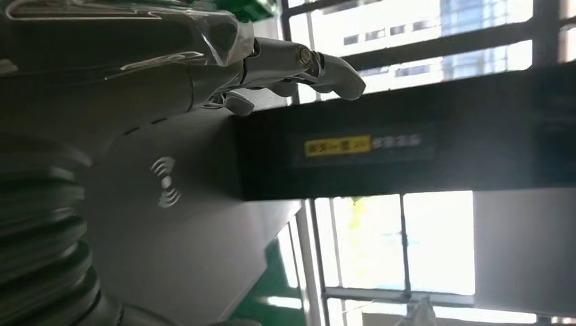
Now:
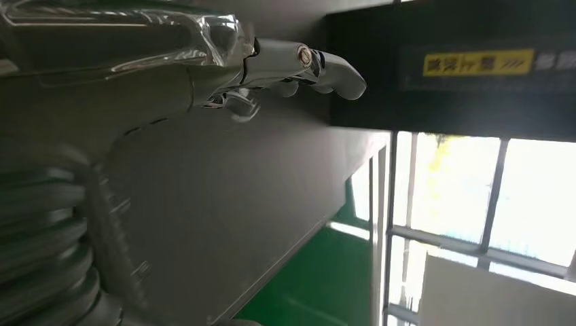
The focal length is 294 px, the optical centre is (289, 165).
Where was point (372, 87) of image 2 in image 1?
[273, 167]
